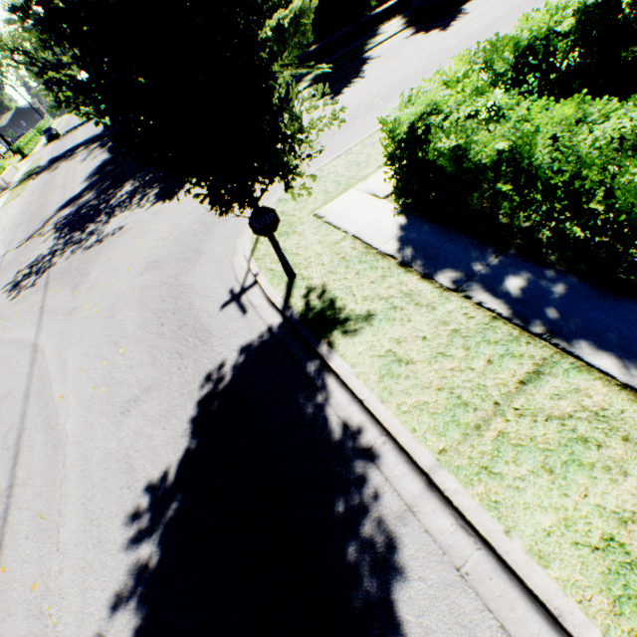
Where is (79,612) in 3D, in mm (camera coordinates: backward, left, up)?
(-3701, 2782, -3418)

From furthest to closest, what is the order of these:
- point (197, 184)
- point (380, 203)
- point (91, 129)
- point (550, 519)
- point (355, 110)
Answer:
point (91, 129) → point (355, 110) → point (380, 203) → point (197, 184) → point (550, 519)

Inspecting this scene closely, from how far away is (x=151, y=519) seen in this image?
4148 millimetres

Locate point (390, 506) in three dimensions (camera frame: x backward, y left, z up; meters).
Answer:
(-3.36, -0.76, -1.98)

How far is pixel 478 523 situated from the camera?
2936 millimetres

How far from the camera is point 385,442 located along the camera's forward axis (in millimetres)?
3793

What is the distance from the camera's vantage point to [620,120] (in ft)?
10.8

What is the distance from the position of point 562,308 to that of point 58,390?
9.07m

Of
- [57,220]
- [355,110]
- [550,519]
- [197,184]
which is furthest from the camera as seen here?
[57,220]

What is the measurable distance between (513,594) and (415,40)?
793 inches

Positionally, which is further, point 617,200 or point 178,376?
point 178,376

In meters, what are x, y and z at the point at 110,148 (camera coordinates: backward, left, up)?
(-25.55, 16.65, 13.61)

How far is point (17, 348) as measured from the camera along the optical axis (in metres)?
8.51

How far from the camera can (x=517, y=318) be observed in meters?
4.11

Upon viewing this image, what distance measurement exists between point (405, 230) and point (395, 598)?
17.6 ft

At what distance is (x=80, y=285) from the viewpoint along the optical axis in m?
9.87

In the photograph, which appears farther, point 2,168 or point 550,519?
point 2,168

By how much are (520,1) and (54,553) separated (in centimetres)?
2240

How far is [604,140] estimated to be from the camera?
3.31 m

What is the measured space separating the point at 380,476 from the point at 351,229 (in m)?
4.78

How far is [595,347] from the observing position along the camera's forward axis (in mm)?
3568

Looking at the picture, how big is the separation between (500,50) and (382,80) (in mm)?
8605
